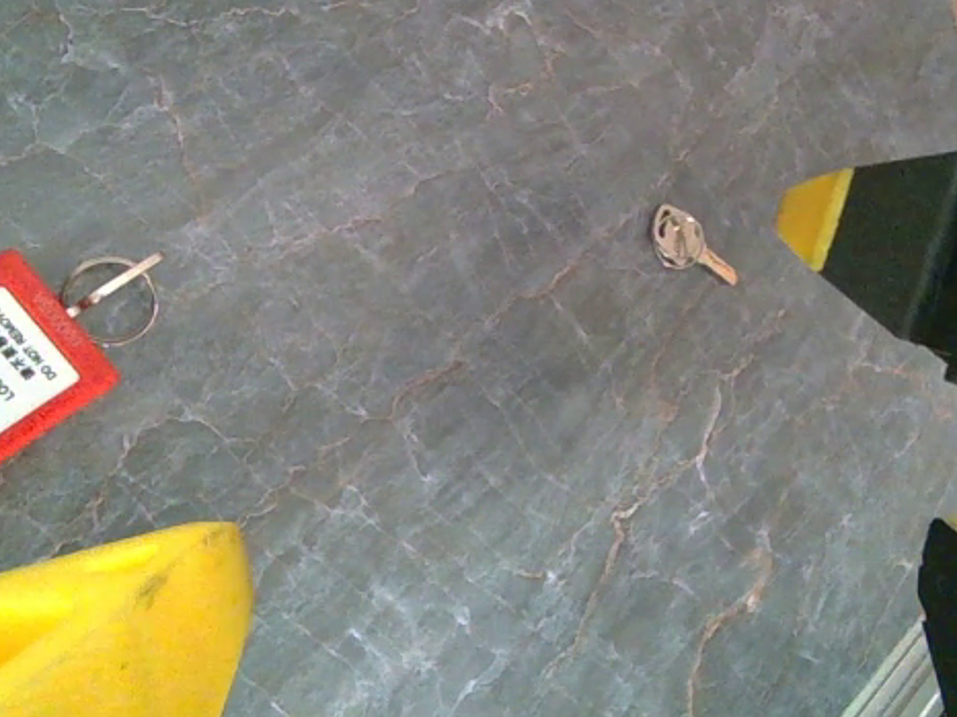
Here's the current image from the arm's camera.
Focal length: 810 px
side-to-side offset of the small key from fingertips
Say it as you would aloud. right four centimetres
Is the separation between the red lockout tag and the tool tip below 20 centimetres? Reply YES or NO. YES
